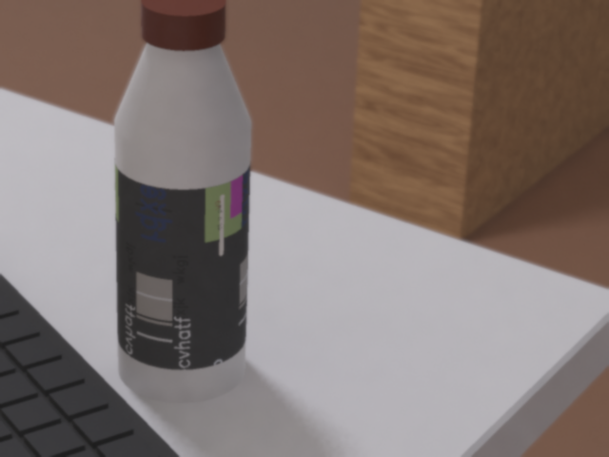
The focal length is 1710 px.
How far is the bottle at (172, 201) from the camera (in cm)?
62.5
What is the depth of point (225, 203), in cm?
62.0
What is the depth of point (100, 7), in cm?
300.2
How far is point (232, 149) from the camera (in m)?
0.61
